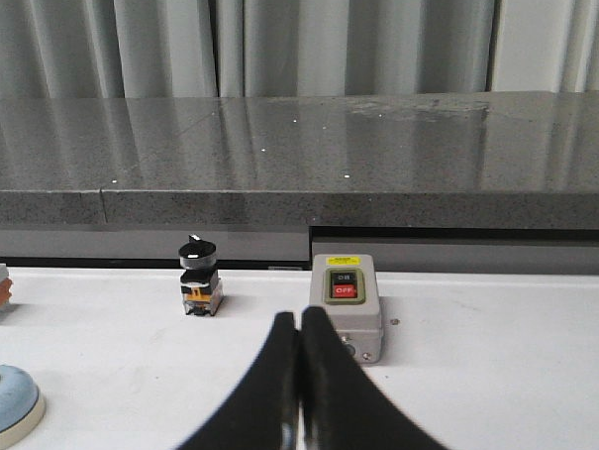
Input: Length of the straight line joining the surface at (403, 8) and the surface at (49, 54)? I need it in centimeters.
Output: 80.0 cm
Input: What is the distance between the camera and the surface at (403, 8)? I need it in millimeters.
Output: 1036 mm
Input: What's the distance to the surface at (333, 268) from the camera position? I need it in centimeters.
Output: 44.1 cm
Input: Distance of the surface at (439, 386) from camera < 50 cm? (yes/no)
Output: yes
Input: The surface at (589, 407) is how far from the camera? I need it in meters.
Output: 0.353 m
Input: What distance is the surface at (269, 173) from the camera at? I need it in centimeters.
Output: 55.7 cm
